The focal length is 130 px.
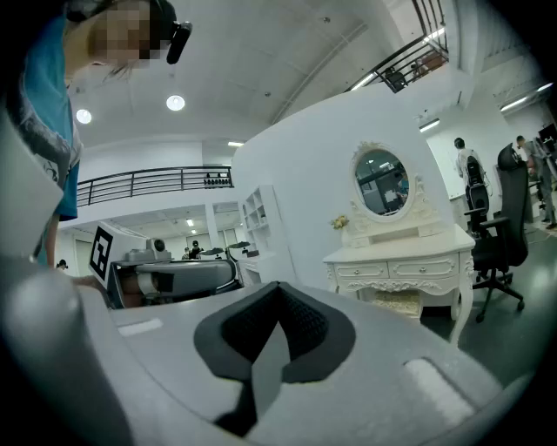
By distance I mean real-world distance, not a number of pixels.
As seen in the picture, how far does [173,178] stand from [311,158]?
12.992ft

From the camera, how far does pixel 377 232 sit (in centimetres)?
92.7

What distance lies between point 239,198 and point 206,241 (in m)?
2.935

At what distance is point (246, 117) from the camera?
14.233 ft

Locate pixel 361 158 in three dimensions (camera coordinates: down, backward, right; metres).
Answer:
(-0.547, -0.989, 0.726)

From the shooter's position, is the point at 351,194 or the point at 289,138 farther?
the point at 289,138

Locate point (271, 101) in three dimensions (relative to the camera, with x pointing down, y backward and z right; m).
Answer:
(-4.336, -3.849, -0.297)

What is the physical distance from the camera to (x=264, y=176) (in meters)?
2.361

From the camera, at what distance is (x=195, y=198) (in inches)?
130.04

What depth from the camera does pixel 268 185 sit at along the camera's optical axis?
2195 millimetres

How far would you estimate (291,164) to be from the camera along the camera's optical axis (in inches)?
69.15

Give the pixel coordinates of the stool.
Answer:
(399, 304)

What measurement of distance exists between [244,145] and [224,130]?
2086 mm

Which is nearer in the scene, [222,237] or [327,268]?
[327,268]

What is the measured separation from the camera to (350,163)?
1058 millimetres

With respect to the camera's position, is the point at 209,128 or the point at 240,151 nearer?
the point at 240,151

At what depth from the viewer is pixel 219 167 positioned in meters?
3.884

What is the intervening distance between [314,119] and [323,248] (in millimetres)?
1547
